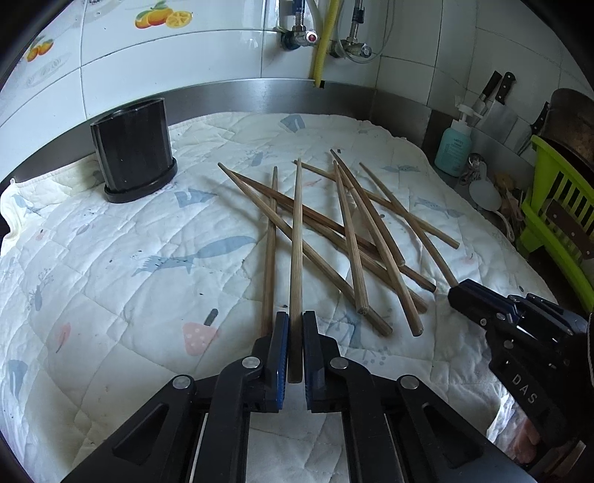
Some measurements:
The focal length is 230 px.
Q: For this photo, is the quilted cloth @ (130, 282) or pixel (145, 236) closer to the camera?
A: The quilted cloth @ (130, 282) is the nearer one.
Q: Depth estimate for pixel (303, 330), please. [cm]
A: Approximately 10.3 cm.
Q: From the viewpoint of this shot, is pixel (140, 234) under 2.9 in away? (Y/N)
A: N.
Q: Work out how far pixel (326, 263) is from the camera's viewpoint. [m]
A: That's 0.166 m.
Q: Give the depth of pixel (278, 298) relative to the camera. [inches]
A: Looks like 5.9 in.
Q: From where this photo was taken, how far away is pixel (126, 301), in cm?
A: The depth is 13.3 cm.
